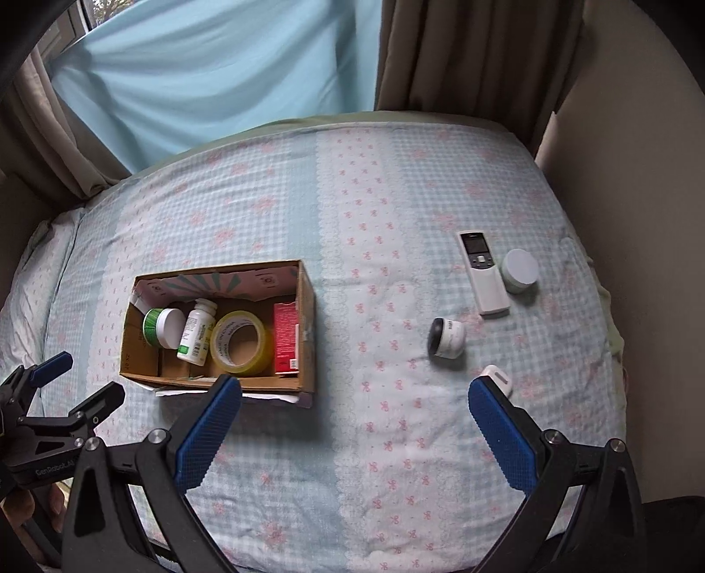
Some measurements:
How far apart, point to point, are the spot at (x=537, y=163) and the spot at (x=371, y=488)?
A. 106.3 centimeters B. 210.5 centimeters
A. 106.3 centimeters
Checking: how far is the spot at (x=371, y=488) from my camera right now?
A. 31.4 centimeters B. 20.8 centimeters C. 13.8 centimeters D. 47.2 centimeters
A. 31.4 centimeters
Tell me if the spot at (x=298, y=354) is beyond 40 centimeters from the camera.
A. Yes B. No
B. No
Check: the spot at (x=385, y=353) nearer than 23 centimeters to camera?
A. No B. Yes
A. No
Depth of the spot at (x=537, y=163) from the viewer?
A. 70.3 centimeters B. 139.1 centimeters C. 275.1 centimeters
A. 70.3 centimeters
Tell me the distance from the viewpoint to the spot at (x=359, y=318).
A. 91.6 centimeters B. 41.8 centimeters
B. 41.8 centimeters
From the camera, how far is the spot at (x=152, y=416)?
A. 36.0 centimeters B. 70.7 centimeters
A. 36.0 centimeters
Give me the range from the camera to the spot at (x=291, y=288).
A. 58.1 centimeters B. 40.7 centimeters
B. 40.7 centimeters
